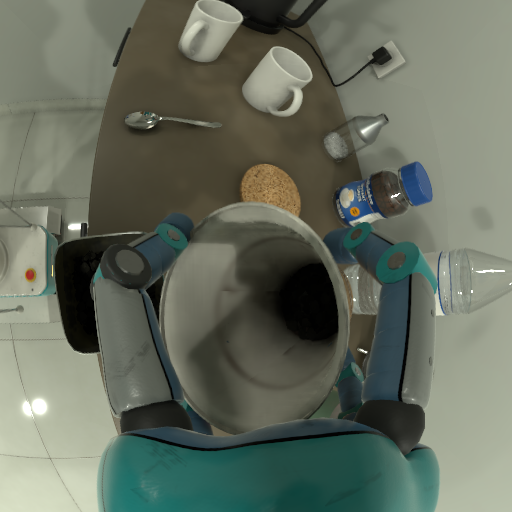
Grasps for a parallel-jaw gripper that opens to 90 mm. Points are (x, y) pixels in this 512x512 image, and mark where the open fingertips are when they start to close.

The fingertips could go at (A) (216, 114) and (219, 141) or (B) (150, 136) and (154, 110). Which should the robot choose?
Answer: B

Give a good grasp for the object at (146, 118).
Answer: [[167, 114], [167, 131]]

